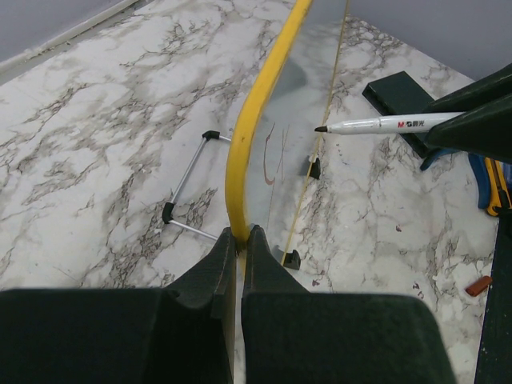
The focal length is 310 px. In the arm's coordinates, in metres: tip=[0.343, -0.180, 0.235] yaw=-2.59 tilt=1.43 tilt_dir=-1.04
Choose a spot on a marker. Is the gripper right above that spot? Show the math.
Marker: pixel (398, 123)
Where the gripper would land: (218, 320)
Error right in the picture ≈ 0.083 m
Error up in the picture ≈ 0.064 m
Picture right, in the arm's axes = (cos(yaw), sin(yaw)) = (cos(-2.59), sin(-2.59)) = (-0.852, -0.524)
Picture up, in the arm's axes = (-sin(yaw), cos(yaw)) = (0.524, -0.852)
Move = error right × picture right + error up × picture up = 0.083 × (-0.852, -0.524) + 0.064 × (0.524, -0.852) = (-0.037, -0.098) m
Goal = tip + move = (0.343, -0.180) + (-0.037, -0.098) = (0.306, -0.278) m
Length of the move = √((-0.037)² + (-0.098)²) = 0.105 m
Lined up (within 0.02 m)? 0.105 ≥ 0.02, so no
